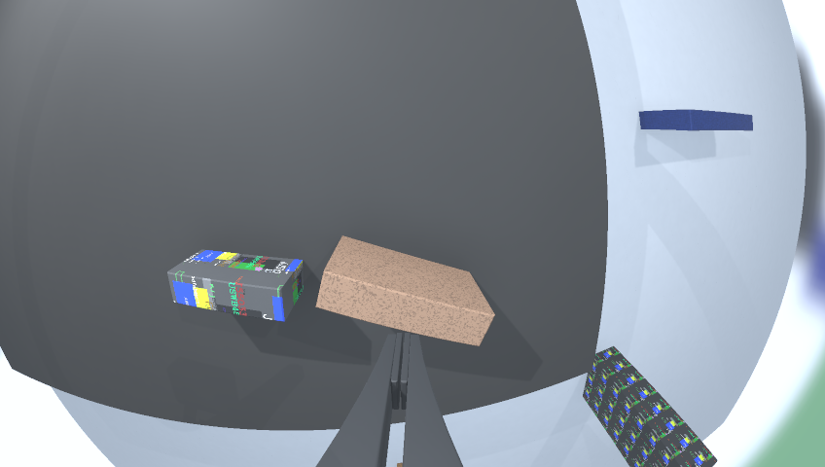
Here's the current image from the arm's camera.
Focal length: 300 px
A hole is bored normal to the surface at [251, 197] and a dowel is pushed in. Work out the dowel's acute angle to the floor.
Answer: 90 deg
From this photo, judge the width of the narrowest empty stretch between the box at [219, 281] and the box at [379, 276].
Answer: 23 mm
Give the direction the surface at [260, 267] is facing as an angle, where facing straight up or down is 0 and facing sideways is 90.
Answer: 90 deg
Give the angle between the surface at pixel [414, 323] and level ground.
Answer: 0 deg
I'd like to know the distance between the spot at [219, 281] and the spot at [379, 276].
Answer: 95 mm
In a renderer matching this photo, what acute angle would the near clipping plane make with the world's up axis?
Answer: 74 deg
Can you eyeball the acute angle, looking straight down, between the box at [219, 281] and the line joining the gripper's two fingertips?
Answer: 6 deg
